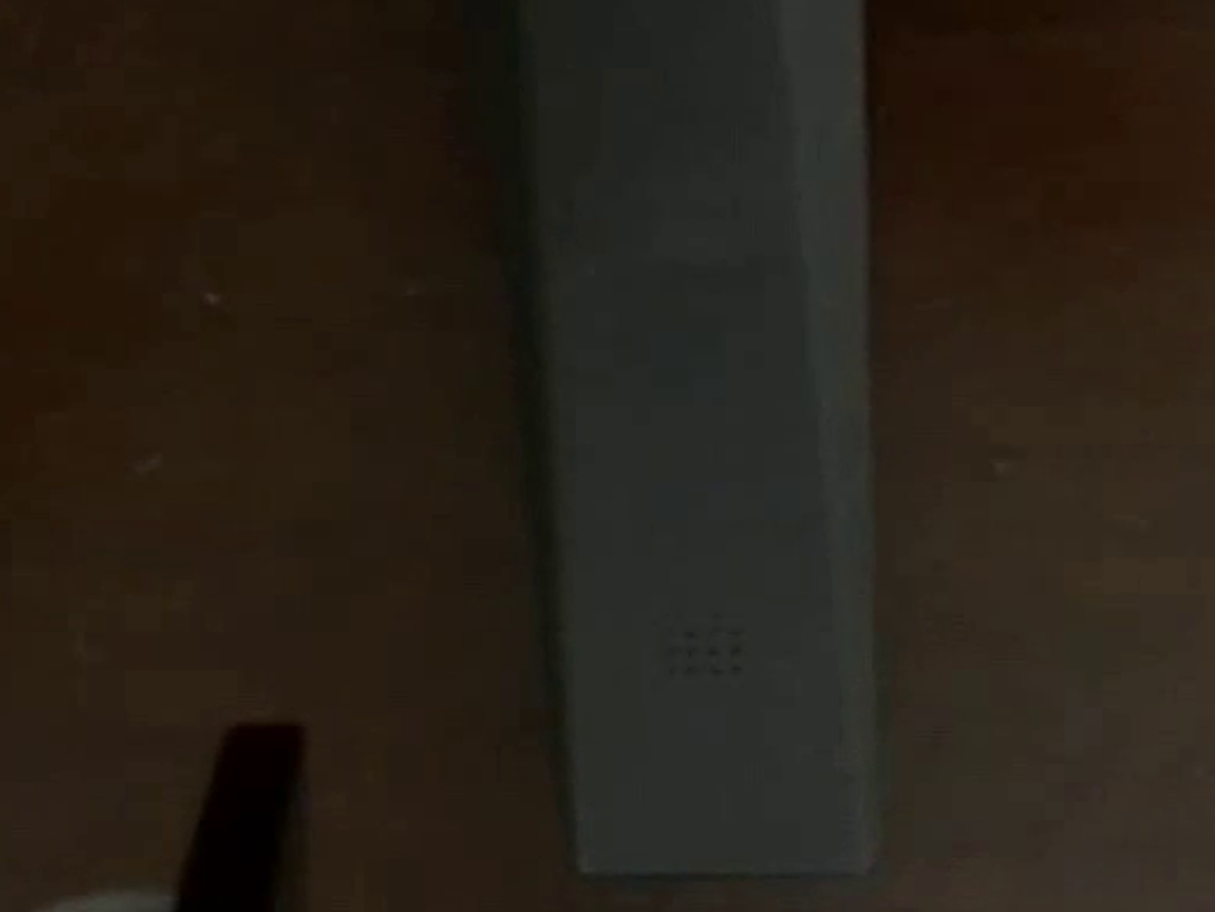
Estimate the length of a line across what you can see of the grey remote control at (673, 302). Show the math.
True size ≈ 4.0 cm
Opposite edges: (534, 306), (867, 298)
Size in the image = √((867 − 534)² + (306 − 298)²) = 333 px
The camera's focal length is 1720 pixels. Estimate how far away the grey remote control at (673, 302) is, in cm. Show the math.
Distance = focal length × true size ÷ size in the image = 1720 × 4.0 ÷ 333 = 20.7 cm
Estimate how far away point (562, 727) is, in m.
0.246
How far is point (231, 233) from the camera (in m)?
0.240
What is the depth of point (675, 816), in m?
0.252
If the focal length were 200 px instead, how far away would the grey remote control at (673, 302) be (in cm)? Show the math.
Distance = focal length × true size ÷ size in the image = 200 × 4.0 ÷ 333 = 2.4 cm
